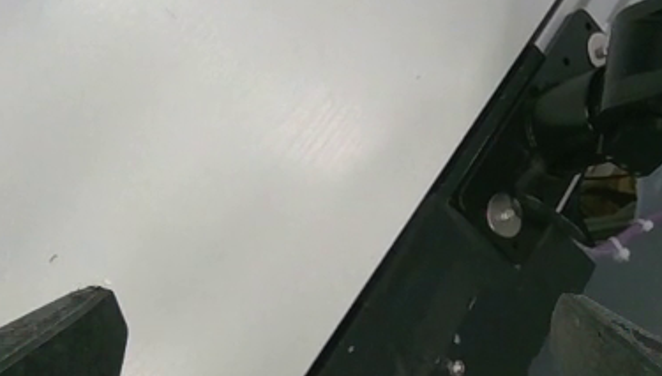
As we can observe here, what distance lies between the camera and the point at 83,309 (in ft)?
0.428

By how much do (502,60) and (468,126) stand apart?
0.195 ft

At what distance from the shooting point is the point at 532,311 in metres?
0.508

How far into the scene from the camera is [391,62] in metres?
0.487

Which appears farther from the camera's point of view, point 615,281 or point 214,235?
point 615,281

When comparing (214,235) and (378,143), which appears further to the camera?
(378,143)

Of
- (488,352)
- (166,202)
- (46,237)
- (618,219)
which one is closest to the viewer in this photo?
(46,237)

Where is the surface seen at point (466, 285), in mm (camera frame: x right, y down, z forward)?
(87, 62, 486)

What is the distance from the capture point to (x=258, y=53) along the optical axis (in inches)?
17.45

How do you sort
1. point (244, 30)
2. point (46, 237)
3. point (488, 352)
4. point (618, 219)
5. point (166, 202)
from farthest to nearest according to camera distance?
point (618, 219) → point (488, 352) → point (244, 30) → point (166, 202) → point (46, 237)

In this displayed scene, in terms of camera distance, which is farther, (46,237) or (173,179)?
(173,179)

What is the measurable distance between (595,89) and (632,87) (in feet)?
0.153

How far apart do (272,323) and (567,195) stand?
0.786ft

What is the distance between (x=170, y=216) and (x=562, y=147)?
26.2 cm

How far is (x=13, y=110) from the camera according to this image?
1.230 feet

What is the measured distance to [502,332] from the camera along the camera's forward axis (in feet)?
1.619

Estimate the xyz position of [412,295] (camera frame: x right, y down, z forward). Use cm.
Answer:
(5.0, 6.6, 46.7)

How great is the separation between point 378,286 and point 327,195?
2.50 inches

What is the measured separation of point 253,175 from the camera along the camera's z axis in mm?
430

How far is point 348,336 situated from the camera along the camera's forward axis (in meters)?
0.443

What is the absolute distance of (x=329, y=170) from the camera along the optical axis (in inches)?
17.87

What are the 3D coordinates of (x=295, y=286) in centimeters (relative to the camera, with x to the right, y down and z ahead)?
(-2.0, 5.6, 43.2)

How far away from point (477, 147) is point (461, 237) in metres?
0.064
